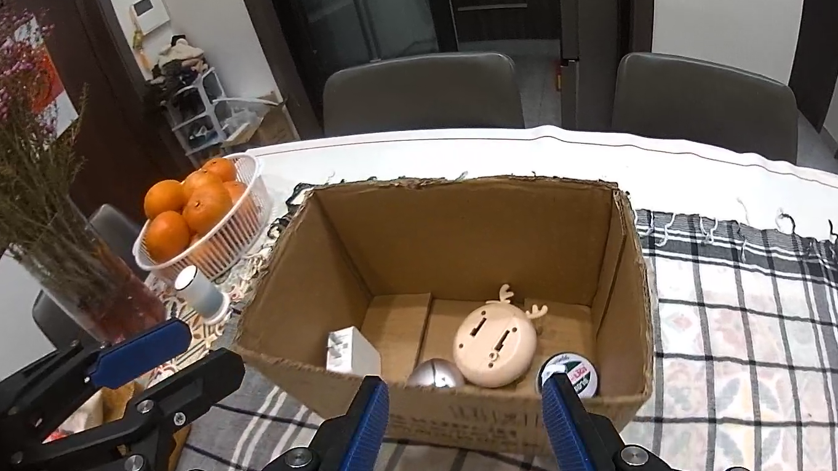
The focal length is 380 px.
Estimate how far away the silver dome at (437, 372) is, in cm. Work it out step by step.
True size ≈ 4.1 cm
Edges: (412, 371), (461, 374)
Size in the image = √((461 − 412)² + (374 − 371)²) = 49 px
Distance = focal length × true size ÷ size in the image = 380 × 4.1 ÷ 49 = 31.8 cm
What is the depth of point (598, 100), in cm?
143.3
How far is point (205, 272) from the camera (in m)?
0.44
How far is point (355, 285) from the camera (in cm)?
34.9
